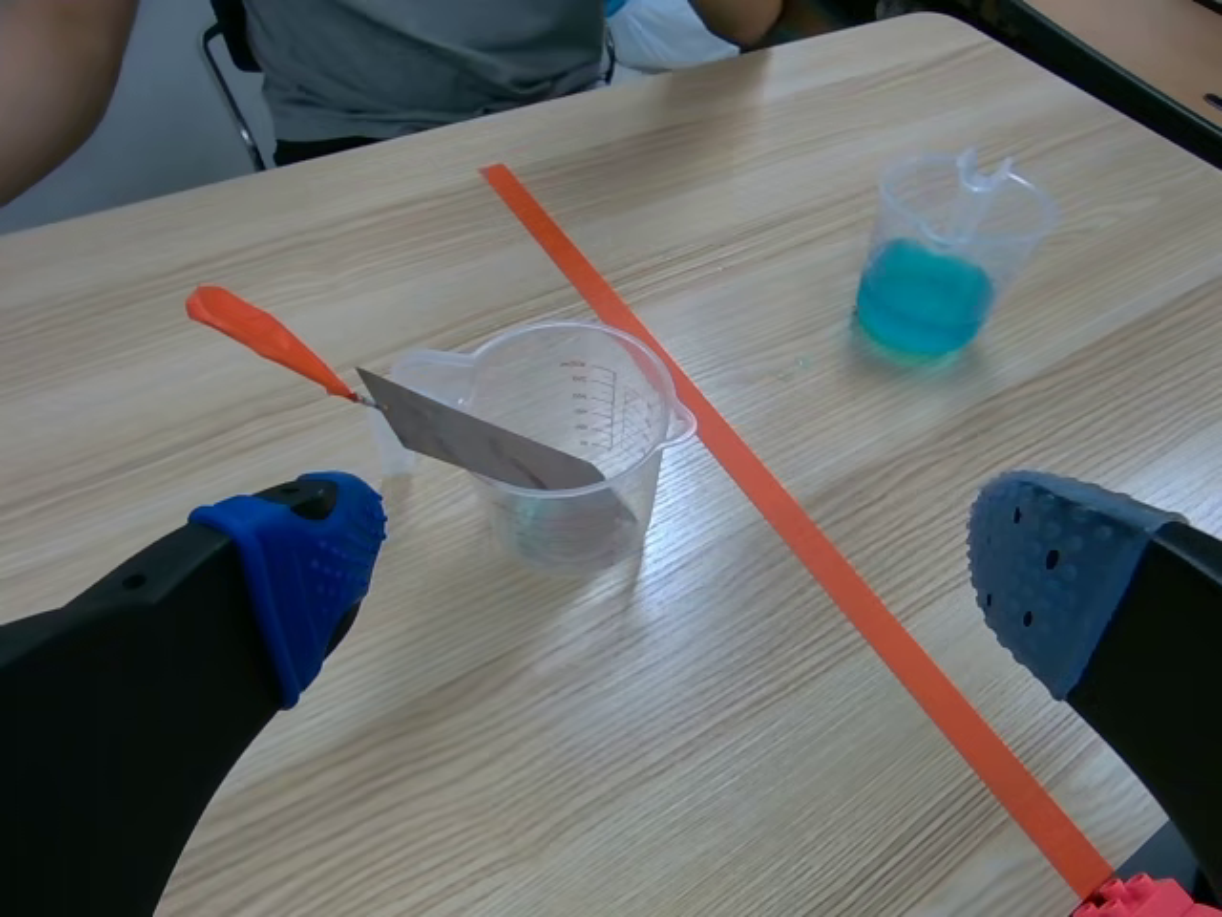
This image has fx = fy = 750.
> Estimate the measuring cup at pixel (923, 291)'s real width, not how big it looks in the image. Tell me briefly.
Looks like 3.3 in.
